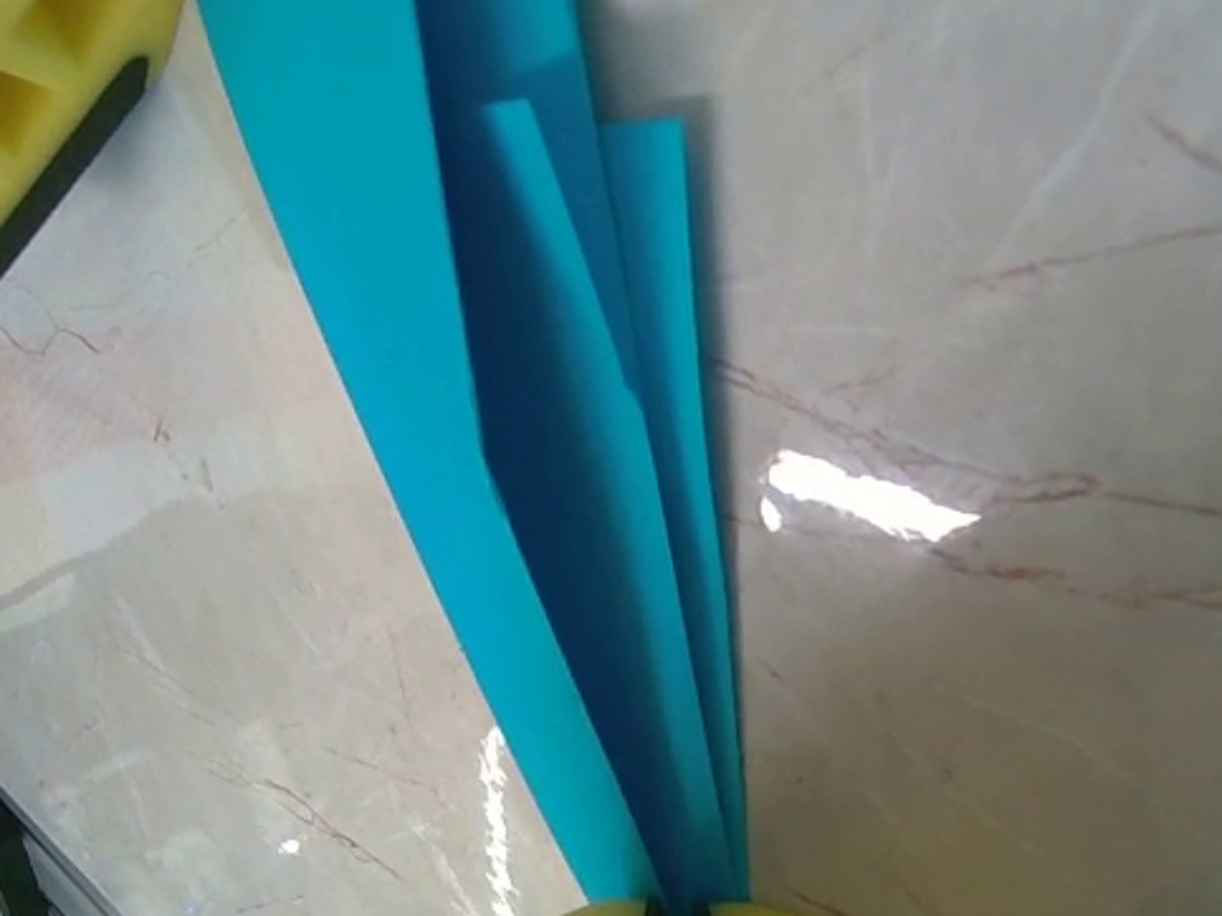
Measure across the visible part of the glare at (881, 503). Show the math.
Physical span ≈ 1.3 cm
Opposite edges: (773, 464), (956, 531)
Apparent span = sqrt((956 - 773)^2 + (531 - 464)^2) = 195 px
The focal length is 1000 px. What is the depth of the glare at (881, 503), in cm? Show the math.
Depth = focal length * physical span / apparent span = 1000 * 1.3 / 195 = 6.7 cm
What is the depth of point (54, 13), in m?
0.083
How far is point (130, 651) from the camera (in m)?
0.169
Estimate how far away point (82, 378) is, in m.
0.140
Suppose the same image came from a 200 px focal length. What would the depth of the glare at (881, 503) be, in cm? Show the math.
Depth = focal length * physical span / apparent span = 200 * 1.3 / 195 = 1.3 cm
